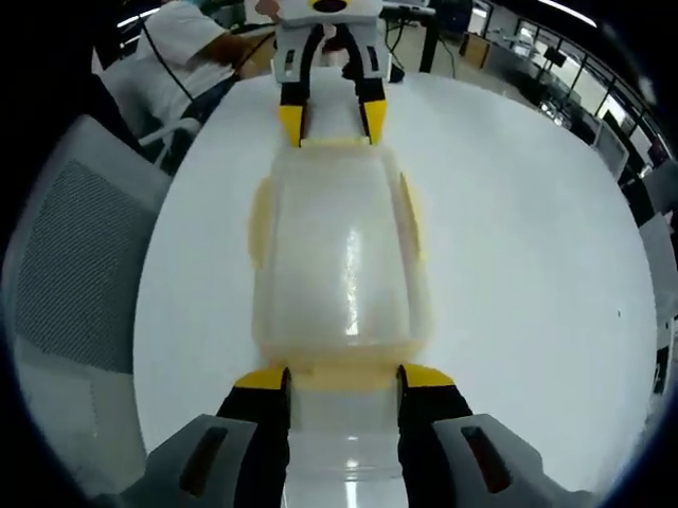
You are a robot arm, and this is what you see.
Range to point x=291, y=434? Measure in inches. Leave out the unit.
4.3

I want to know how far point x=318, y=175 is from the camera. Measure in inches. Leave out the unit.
7.3

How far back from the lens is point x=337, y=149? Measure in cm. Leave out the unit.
19.8

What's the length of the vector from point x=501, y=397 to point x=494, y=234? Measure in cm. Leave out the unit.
13.6

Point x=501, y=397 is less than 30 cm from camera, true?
Yes

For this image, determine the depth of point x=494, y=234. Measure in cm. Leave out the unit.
16.3

